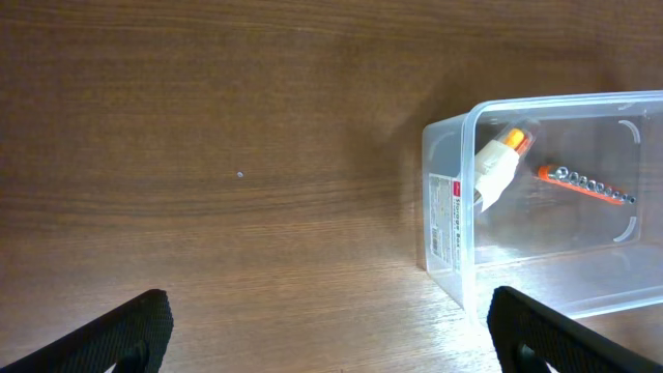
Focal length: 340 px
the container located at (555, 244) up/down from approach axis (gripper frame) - down 161 millimetres
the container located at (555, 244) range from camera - 394 millimetres
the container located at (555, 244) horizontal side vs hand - right
